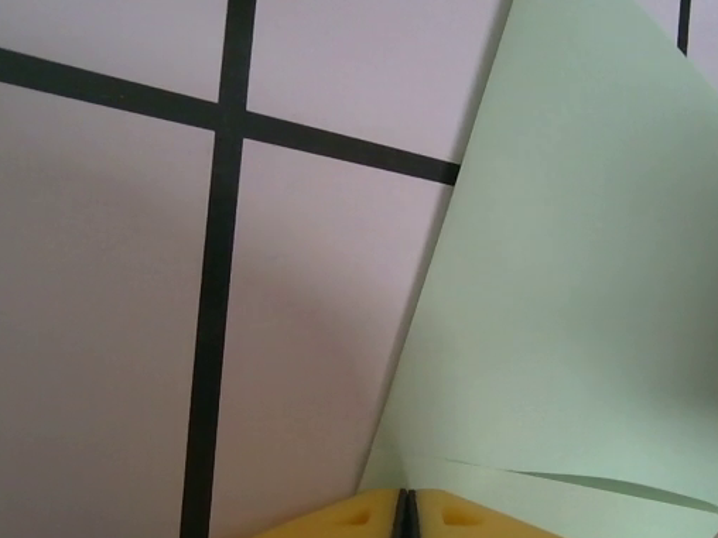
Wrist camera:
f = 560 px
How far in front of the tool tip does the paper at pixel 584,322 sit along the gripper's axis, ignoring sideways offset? 0.032m
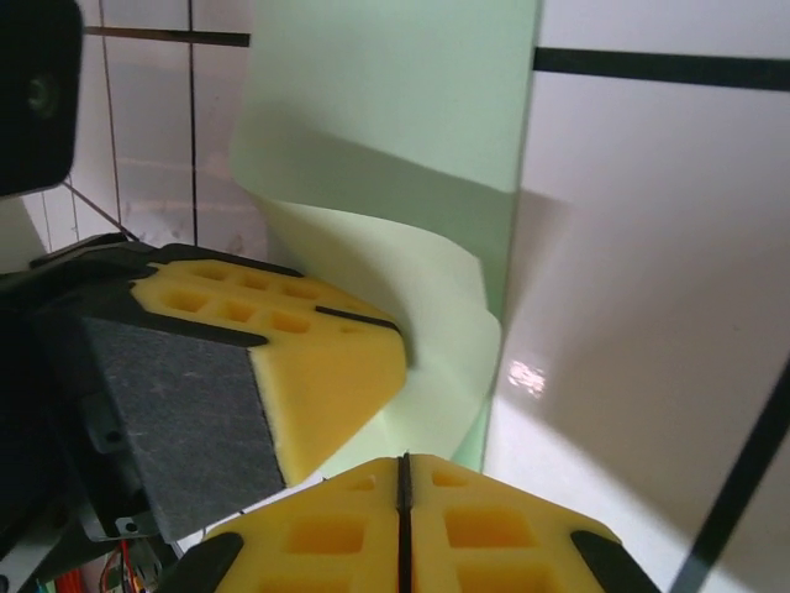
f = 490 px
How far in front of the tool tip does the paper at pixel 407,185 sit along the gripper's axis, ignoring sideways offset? 0.049m
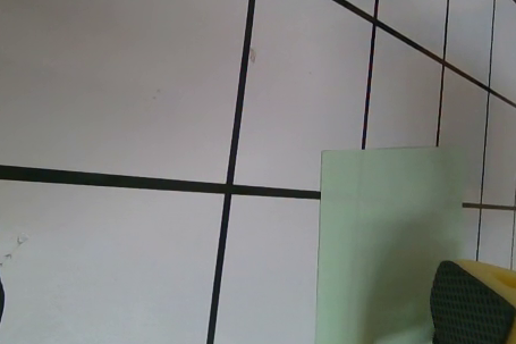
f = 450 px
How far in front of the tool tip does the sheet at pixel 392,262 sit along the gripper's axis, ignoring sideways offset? 0.137m
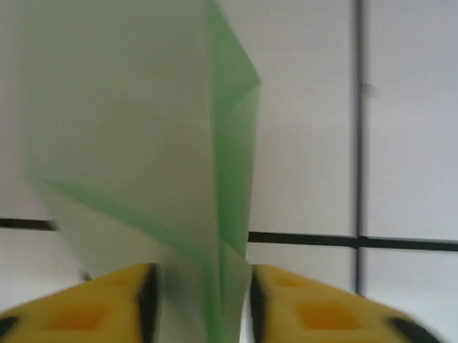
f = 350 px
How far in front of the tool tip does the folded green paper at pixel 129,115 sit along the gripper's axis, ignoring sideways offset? 0.056m
